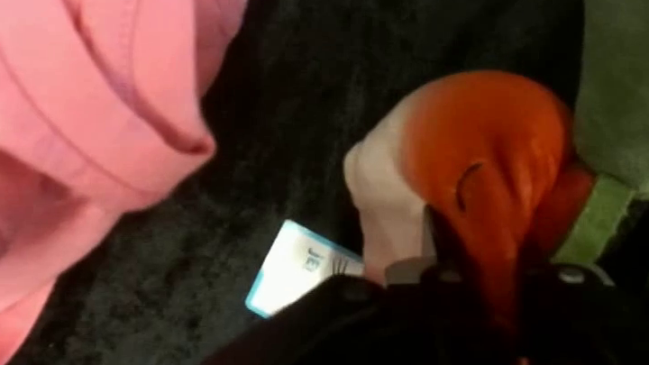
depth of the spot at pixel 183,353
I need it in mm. 225
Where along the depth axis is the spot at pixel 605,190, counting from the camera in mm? 149
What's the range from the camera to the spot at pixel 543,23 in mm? 212
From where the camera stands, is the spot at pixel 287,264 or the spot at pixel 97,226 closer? spot at pixel 97,226
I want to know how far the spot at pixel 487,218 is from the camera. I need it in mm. 142
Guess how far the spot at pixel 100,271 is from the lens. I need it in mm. 217
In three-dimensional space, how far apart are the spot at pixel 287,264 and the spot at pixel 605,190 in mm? 108
